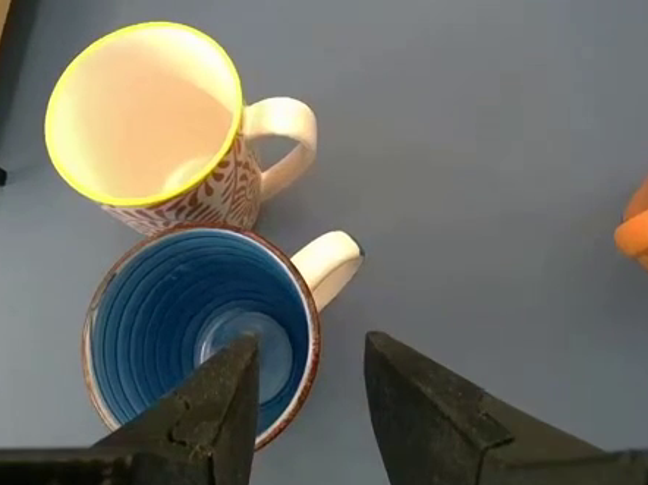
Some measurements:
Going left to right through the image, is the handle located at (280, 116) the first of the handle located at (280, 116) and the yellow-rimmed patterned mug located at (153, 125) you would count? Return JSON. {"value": "no"}
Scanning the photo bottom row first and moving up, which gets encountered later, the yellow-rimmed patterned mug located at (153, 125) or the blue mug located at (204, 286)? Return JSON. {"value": "the yellow-rimmed patterned mug"}
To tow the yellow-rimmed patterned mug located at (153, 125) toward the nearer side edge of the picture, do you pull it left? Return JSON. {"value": "yes"}
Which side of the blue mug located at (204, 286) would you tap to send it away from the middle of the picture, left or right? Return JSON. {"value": "right"}
